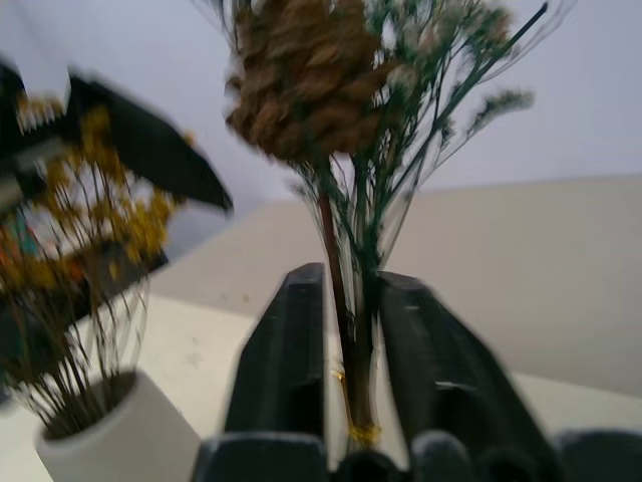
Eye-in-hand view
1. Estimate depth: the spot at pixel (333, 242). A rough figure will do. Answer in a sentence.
The camera is 10cm from the spot at pixel (333, 242).
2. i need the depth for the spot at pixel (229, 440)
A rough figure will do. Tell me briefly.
Depth: 5cm.
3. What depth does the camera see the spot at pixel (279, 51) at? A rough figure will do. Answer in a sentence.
The camera is 8cm from the spot at pixel (279, 51).
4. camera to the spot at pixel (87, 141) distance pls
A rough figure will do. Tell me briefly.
15cm.
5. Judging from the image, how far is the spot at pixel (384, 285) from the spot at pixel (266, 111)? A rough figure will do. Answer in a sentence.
They're about 5cm apart.
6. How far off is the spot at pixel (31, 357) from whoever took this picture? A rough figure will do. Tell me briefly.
Depth: 19cm.
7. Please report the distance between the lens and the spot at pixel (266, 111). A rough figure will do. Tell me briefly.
Approximately 9cm.
